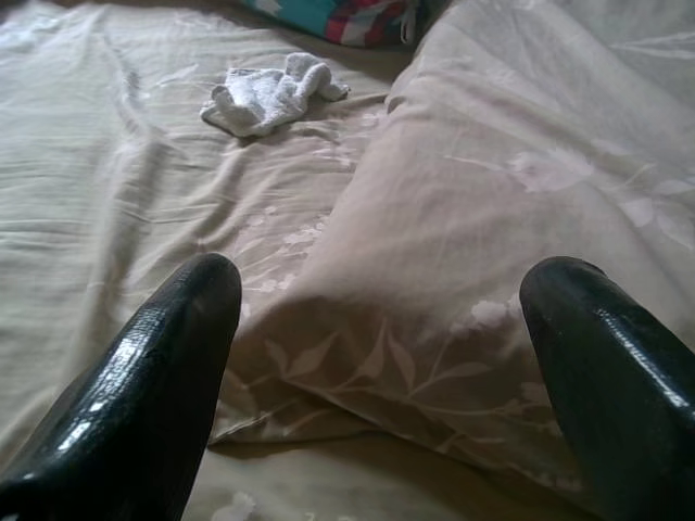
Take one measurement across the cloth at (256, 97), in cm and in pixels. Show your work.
Actual size ≈ 17.8 cm
Opposite edges: (207, 122), (325, 64)
Size in pixels = √((325 − 207)² + (122 − 64)²) = 131 px
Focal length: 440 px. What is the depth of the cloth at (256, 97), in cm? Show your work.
Depth = focal length × actual size ÷ size in pixels = 440 × 17.8 ÷ 131 = 59.8 cm
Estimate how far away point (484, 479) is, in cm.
26.5
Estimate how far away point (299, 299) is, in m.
0.260
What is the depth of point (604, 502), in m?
0.072
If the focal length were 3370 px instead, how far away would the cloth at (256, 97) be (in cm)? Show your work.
Depth = focal length × actual size ÷ size in pixels = 3370 × 17.8 ÷ 131 = 457.9 cm
